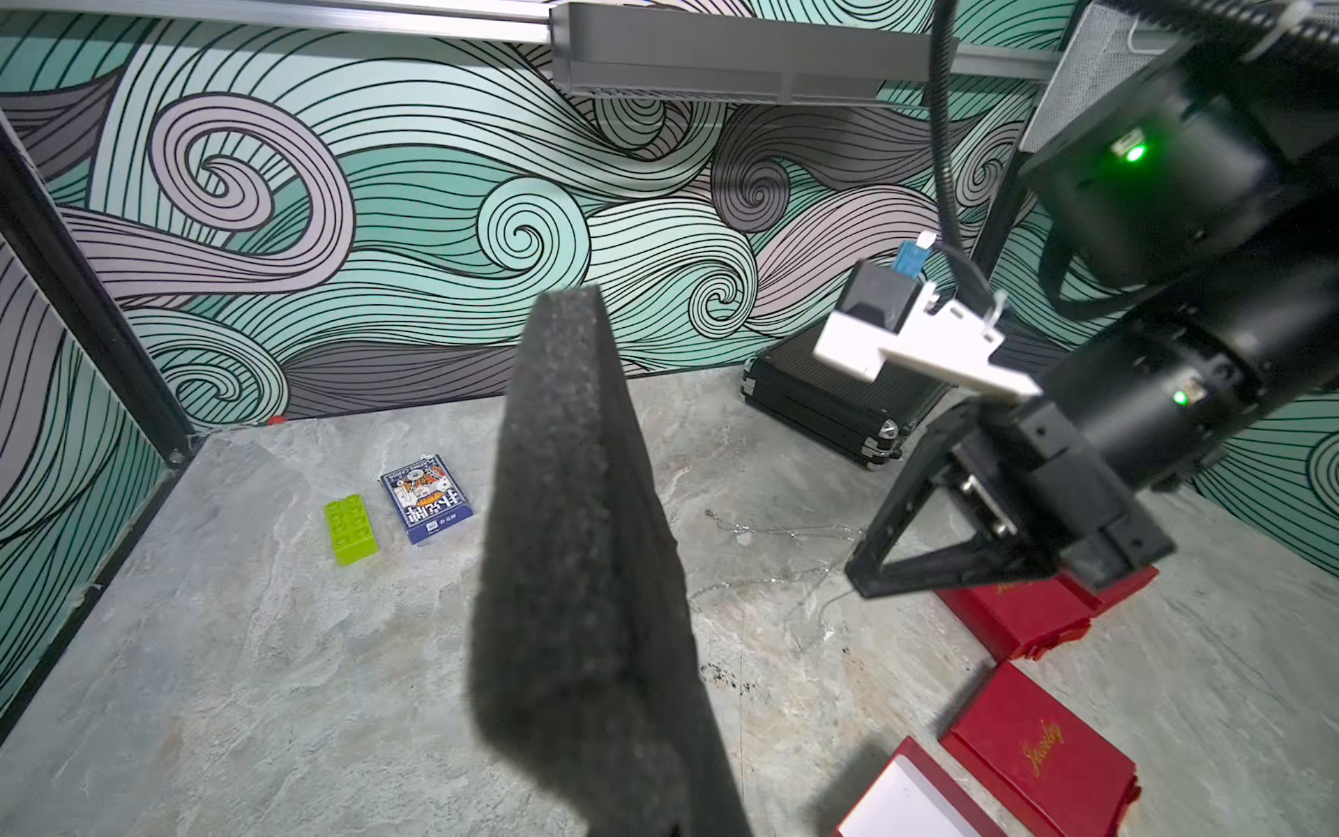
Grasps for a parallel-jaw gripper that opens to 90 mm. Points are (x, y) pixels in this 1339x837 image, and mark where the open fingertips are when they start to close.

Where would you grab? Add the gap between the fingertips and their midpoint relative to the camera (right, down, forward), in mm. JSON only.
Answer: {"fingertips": [[385, 516], [464, 480]], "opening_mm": 79, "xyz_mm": [-241, 68, 483]}

